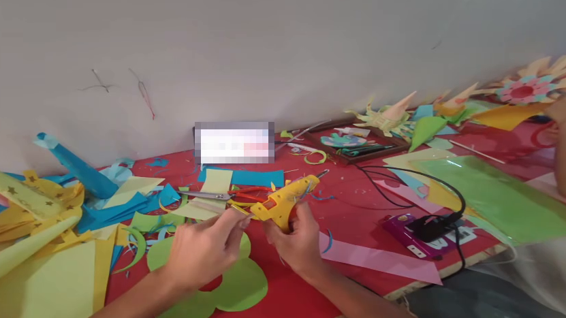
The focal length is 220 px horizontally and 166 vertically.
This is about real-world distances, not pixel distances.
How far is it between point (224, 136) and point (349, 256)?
0.439 metres

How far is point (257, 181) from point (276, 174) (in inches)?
2.40

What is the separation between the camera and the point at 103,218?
0.349 meters

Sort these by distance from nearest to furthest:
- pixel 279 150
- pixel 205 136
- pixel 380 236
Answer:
1. pixel 380 236
2. pixel 205 136
3. pixel 279 150

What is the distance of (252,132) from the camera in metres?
0.591

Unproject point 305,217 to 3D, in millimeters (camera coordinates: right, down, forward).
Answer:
(30, 103, 289)

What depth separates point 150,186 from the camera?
437mm

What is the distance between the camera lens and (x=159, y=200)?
0.414 metres

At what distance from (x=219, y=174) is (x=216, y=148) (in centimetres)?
9.0

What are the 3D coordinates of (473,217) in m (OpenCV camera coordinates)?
(0.387, 0.167, 0.541)

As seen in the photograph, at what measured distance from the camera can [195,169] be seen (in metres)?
0.523

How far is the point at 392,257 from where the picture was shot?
0.405m

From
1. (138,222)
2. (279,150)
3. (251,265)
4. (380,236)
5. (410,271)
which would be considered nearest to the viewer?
(251,265)

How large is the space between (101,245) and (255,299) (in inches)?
11.79

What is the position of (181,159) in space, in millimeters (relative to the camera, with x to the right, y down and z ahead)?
(-270, -3, 548)

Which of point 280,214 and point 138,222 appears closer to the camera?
point 280,214

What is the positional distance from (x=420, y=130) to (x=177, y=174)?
71.5 cm

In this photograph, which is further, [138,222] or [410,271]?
[410,271]

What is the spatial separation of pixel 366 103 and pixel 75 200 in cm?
92.7

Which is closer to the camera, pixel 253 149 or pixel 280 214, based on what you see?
pixel 280 214

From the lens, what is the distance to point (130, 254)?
11.65 inches

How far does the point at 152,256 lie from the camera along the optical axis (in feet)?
0.977

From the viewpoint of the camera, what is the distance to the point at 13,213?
0.305 meters
